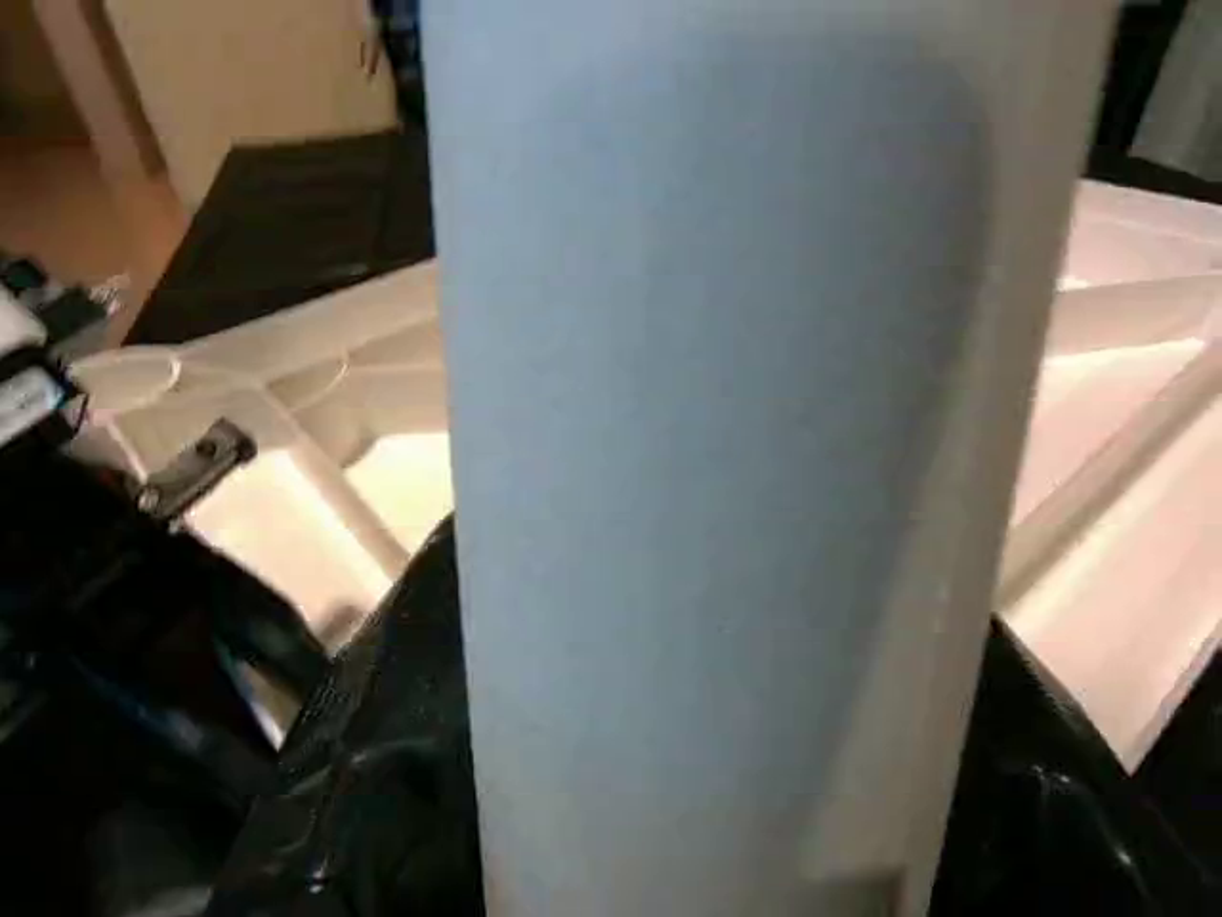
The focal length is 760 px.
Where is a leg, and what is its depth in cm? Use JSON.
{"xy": [707, 459], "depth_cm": 5.0}
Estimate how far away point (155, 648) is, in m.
0.23
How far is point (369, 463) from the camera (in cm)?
36.3
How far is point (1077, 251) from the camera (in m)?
0.41
